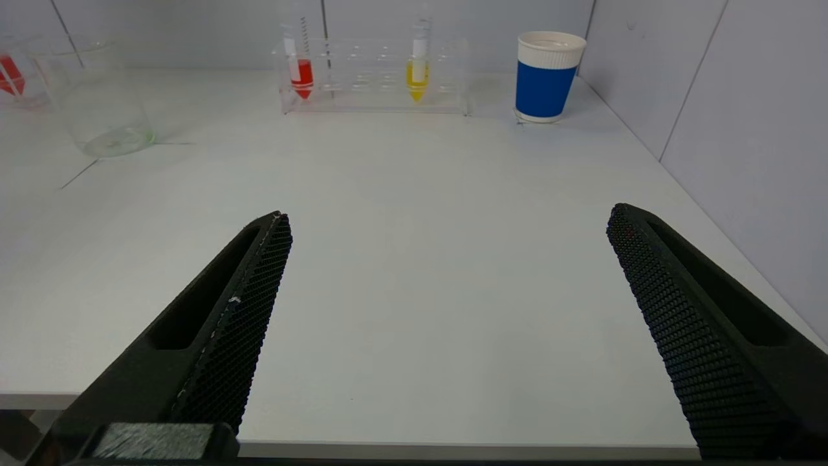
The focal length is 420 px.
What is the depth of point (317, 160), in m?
0.438
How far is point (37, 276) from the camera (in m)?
0.299
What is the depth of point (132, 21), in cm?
62.8
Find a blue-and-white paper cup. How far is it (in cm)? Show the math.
Pixel: (550, 50)
Edge pixels: (548, 122), (552, 31)
Apparent size = sqrt((552 - 548)**2 + (122 - 31)**2) = 91 px
Real size ~ 10.8 cm
Distance from the camera = focal length * real size / apparent size = 420 * 10.8 / 91 = 49.8 cm
